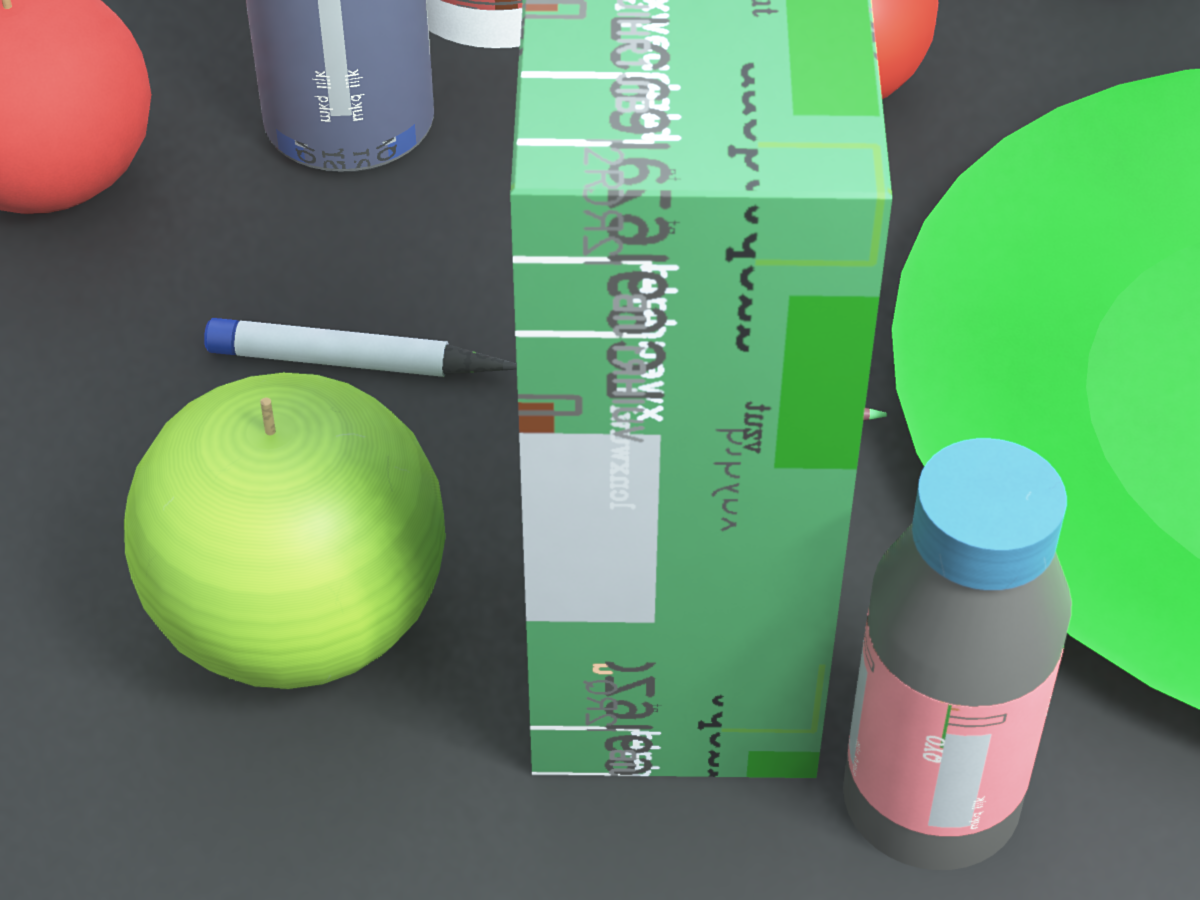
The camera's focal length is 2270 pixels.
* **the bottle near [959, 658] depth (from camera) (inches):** 19
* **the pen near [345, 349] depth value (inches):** 25
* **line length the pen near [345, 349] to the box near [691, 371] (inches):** 8
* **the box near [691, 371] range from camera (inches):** 17
